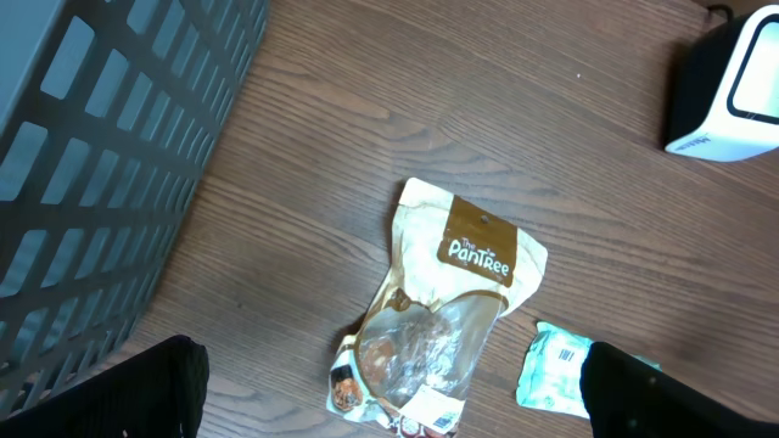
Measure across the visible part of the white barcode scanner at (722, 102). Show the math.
Real span ~ 13.2 cm
Endpoints: (722, 24), (722, 161)
Span in the image = 161 - 24 = 137 px
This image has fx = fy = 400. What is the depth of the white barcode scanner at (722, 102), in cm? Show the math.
Depth = focal length * real span / span in the image = 400 * 13.2 / 137 = 38.5 cm
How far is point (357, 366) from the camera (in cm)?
33.3
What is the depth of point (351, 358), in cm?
33.6
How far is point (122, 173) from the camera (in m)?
0.196
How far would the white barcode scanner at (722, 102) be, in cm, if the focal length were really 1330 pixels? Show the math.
Depth = focal length * real span / span in the image = 1330 * 13.2 / 137 = 128.1 cm
